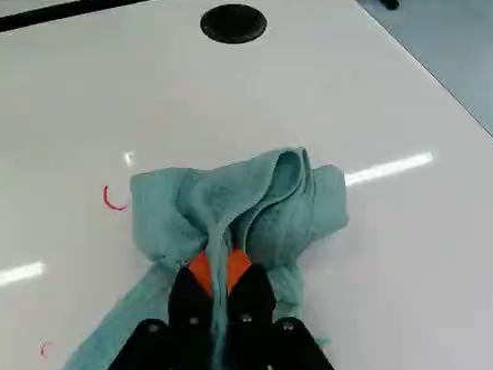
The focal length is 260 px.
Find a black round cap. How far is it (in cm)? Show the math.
Location: (232, 23)
Edge pixels: (200, 24), (267, 24)
Size in pixels = 267 − 200 = 67 px
True size ≈ 9.0 cm
Distance from the camera = focal length × true size / size in pixels = 260 × 9.0 / 67 = 34.9 cm
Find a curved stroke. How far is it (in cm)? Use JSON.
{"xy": [110, 205], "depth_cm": 24.2}
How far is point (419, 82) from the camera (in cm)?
30.9
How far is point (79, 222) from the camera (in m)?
0.235
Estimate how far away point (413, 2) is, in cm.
177.6
